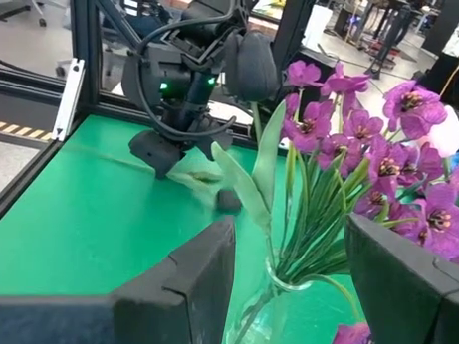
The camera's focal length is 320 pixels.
Quick one: fingertip distance to the dark bud near (228, 200)? Answer in cm. Answer in JSON.
=> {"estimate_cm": 42.1}
